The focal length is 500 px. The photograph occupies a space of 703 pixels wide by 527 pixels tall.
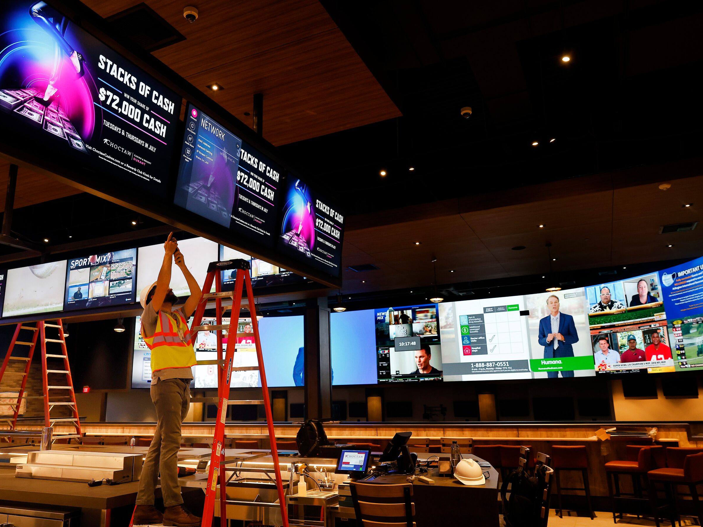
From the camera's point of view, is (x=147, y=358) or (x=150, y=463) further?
(x=147, y=358)

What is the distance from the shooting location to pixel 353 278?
974 centimetres

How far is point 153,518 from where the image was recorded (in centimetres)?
248

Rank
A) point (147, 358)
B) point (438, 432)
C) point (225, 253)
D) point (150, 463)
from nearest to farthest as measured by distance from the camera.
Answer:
point (150, 463) < point (225, 253) < point (438, 432) < point (147, 358)

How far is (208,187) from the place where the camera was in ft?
9.63

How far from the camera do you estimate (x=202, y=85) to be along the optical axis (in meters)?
3.36

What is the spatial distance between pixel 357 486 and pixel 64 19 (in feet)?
9.52

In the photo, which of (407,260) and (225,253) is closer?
(225,253)

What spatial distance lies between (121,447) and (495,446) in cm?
513

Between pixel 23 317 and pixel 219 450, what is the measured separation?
497cm

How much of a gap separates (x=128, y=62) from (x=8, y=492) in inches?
97.3

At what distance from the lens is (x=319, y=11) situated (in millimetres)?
2650

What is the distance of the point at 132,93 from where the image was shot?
2376 millimetres

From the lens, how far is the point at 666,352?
31.1ft

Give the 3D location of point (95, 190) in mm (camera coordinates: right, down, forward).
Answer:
(-1138, -326, 2148)

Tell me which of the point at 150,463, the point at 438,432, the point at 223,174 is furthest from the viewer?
the point at 438,432

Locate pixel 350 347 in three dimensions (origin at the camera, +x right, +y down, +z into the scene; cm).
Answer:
(-3, 205, 1209)

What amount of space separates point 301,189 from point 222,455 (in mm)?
2015

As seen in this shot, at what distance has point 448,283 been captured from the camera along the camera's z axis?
1163cm

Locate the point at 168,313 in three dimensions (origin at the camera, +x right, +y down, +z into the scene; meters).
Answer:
(-1.05, 0.28, 2.78)

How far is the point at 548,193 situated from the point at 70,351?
40.9 feet

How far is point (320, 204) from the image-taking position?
163 inches

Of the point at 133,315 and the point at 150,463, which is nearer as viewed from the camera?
the point at 150,463
